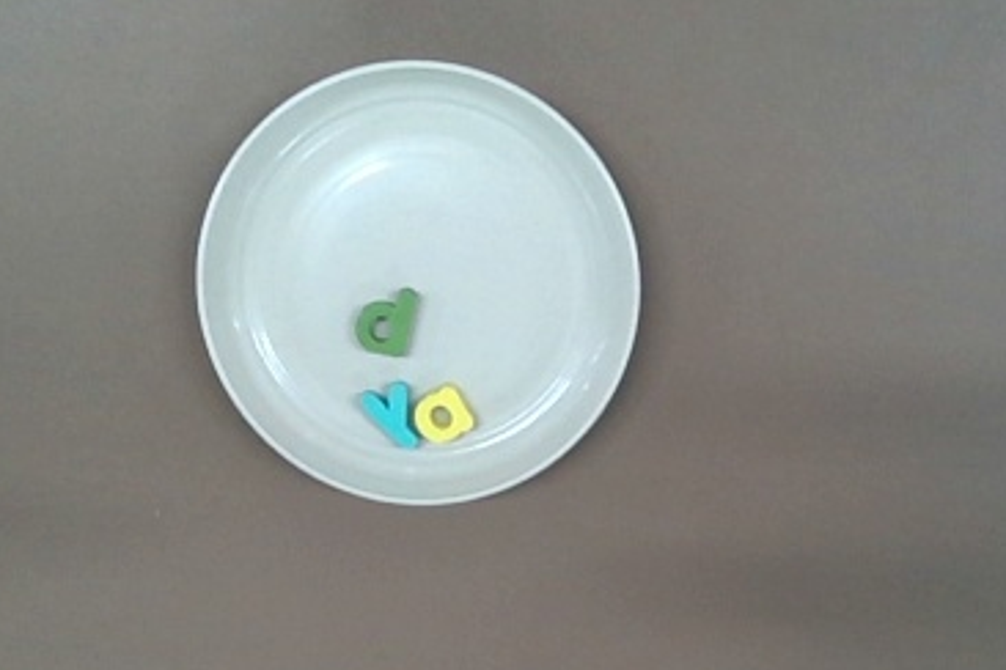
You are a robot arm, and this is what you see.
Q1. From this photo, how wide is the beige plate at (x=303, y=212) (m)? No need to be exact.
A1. About 0.20 m.

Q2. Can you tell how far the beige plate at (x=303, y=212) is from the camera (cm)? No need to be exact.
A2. About 48 cm.

